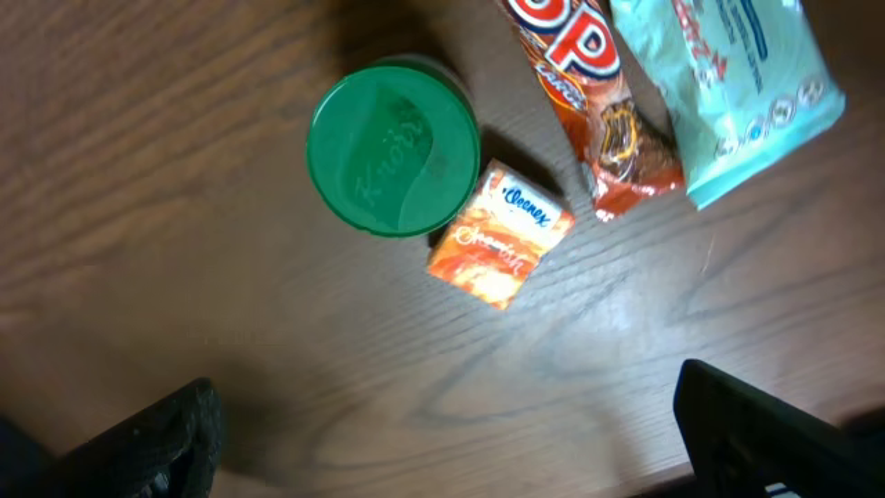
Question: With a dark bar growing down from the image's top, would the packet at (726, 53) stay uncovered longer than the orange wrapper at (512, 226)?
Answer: no

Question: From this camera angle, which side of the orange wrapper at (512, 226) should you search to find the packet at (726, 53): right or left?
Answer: right

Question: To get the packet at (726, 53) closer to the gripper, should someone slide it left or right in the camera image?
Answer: left

